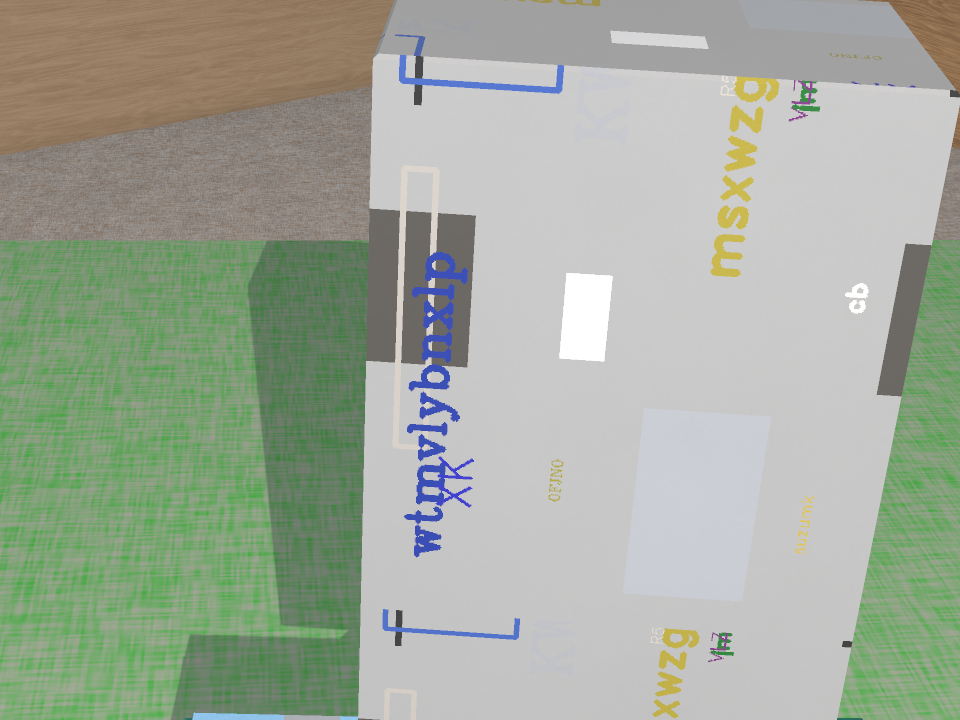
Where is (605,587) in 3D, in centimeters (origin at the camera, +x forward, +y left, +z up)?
(31.1, -2.5, -4.5)

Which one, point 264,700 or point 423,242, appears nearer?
point 423,242

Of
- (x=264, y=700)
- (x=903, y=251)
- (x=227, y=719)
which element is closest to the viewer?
(x=903, y=251)

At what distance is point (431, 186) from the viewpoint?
274mm

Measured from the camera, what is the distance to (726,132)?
26.7 cm

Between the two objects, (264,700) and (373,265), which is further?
(264,700)

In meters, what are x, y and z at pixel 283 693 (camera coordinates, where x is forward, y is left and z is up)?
(0.632, 0.080, -0.135)

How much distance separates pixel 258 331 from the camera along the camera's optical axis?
92.4cm

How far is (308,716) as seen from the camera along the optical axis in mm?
453

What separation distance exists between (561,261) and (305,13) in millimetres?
3763

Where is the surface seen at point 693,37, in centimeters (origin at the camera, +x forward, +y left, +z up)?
(28.5, -3.9, 5.9)

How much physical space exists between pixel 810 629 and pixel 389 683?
8.7cm

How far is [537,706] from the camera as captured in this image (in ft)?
1.068

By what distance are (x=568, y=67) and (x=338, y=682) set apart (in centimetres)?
42.4

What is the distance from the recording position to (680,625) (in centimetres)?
31.5

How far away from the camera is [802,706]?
32.3 centimetres

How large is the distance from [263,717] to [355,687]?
0.189 metres

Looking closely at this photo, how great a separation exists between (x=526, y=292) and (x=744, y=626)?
8.6cm

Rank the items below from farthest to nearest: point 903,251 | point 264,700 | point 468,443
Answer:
point 264,700, point 468,443, point 903,251

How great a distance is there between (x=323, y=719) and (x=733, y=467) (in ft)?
0.653

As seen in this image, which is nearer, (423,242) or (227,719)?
(423,242)

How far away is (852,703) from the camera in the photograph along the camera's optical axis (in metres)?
0.645

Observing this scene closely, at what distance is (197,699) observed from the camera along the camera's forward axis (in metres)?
0.626
